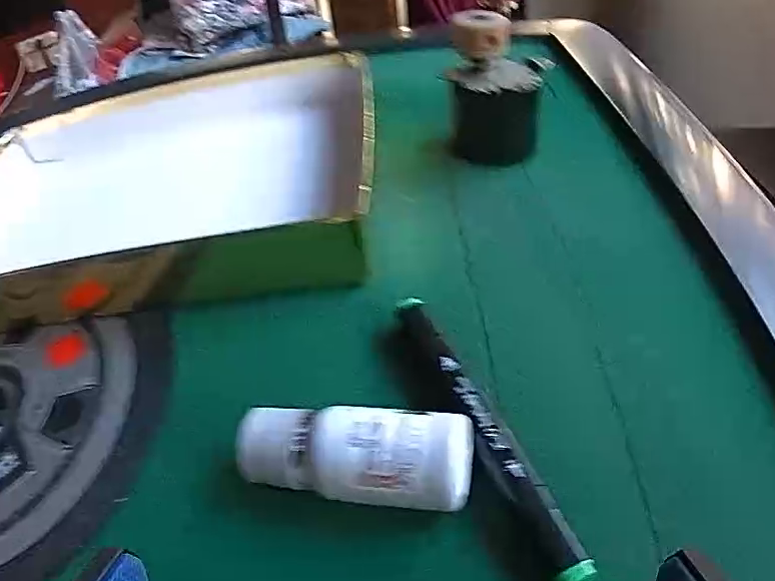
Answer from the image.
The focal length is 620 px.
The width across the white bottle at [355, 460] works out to 3.3 cm.
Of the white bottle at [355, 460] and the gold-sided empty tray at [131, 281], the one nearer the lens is the white bottle.
